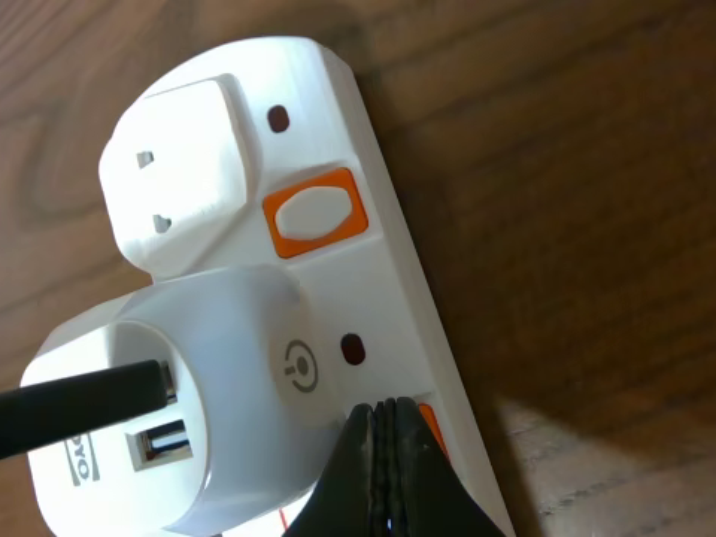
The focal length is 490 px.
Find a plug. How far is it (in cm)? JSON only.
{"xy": [173, 166], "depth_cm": 11.5}
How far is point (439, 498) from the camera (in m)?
0.060
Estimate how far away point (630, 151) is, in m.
0.099
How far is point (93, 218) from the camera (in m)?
0.172
